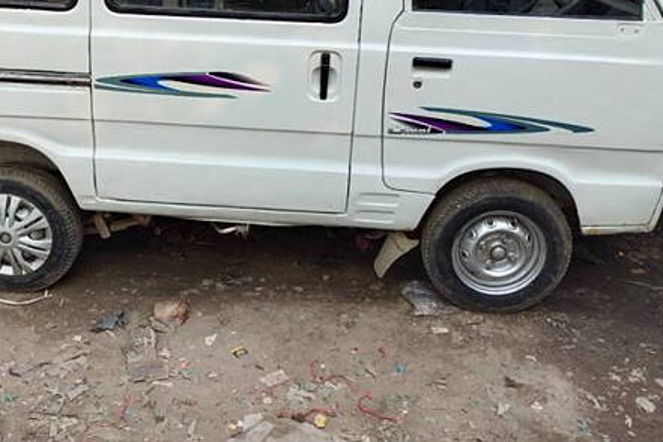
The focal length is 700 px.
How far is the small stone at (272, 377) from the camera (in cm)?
311.3
